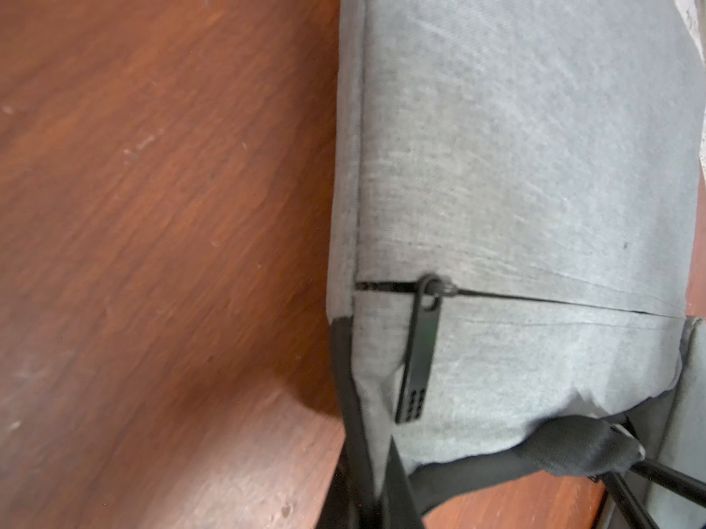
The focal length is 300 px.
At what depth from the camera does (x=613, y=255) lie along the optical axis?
0.457 ft

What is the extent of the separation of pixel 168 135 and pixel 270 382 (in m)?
0.085

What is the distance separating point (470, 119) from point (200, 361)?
113 millimetres

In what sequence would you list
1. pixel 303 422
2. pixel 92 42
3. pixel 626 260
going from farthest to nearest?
pixel 626 260 > pixel 303 422 > pixel 92 42

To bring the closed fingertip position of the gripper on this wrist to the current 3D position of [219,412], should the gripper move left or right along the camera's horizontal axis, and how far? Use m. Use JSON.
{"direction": "left", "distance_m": 0.052}

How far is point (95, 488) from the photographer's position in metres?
0.090

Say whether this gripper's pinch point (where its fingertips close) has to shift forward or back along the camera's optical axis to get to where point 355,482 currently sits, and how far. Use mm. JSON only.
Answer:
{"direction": "back", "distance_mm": 25}

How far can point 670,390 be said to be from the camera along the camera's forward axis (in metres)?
0.254

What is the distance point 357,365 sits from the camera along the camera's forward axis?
0.302 ft

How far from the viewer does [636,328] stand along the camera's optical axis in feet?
0.601

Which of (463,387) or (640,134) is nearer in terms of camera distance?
(463,387)

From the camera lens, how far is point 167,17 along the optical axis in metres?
0.096

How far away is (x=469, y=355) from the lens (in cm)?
9.8

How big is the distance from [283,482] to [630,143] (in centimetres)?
22.1

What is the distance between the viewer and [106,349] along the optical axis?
9.1cm

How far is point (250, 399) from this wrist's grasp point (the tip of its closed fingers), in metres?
0.046

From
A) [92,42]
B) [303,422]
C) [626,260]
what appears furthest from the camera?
[626,260]

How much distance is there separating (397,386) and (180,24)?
129 millimetres

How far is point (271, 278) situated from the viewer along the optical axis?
111 mm

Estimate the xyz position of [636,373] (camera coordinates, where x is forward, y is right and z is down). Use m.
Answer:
(0.207, 0.214, 0.077)

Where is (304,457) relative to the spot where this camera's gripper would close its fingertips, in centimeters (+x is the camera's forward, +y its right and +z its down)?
(2.5, -2.5, 2.1)

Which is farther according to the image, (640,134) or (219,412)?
(640,134)

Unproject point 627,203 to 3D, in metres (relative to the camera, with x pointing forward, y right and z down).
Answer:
(0.145, 0.143, -0.030)

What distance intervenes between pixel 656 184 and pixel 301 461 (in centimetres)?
24.4

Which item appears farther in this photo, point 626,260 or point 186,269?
point 626,260

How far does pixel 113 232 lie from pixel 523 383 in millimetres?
149

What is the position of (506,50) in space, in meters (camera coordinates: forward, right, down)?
(0.094, 0.050, -0.066)
